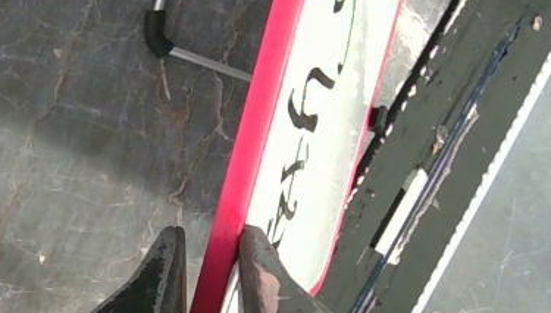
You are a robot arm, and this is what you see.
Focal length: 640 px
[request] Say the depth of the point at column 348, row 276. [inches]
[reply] Depth: 18.1 inches.
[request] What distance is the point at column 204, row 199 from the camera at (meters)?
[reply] Maybe 0.376 meters.
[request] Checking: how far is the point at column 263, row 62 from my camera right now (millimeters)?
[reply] The point at column 263, row 62 sits about 138 millimeters away.
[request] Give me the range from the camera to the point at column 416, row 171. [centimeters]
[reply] I'd say 48.0 centimeters.
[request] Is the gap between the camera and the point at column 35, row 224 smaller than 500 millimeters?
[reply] Yes.
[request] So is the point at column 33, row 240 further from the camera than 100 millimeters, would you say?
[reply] Yes.
